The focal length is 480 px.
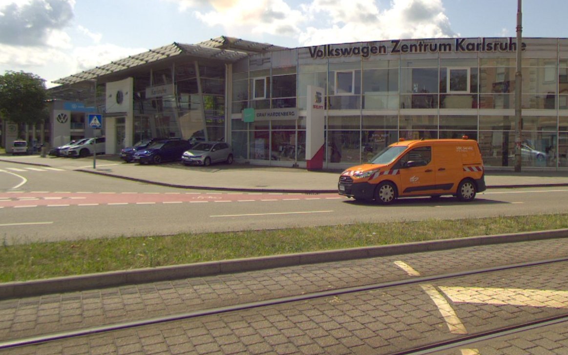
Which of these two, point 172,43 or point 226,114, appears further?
point 226,114

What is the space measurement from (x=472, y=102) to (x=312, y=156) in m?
9.43

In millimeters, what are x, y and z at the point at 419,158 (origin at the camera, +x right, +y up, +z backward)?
(4296, 563, -15025)

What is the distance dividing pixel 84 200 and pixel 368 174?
24.6 ft

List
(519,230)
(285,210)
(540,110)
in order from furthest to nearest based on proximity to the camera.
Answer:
(540,110) > (285,210) > (519,230)

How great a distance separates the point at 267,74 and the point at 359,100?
9.30 metres

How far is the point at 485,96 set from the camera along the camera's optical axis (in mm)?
27869

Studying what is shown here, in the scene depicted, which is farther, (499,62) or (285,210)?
(499,62)

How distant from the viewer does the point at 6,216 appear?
10227 mm

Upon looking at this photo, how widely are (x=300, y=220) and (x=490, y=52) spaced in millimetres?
20853

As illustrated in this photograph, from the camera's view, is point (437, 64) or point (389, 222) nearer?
point (389, 222)

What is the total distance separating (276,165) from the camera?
90.8ft

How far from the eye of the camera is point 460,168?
45.1 feet

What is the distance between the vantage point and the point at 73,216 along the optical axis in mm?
10185

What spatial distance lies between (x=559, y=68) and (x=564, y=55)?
308 cm

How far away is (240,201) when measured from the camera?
518 inches

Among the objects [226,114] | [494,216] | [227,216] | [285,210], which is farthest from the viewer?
[226,114]

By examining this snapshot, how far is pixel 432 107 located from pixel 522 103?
523 centimetres

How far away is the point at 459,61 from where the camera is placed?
27291 millimetres

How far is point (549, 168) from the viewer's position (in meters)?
24.5

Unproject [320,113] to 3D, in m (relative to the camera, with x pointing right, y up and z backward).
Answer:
(2.16, 3.63, -28.01)

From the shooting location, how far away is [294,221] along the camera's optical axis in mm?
9384

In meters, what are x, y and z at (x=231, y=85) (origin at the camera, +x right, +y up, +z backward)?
(-3.81, 6.41, -34.75)
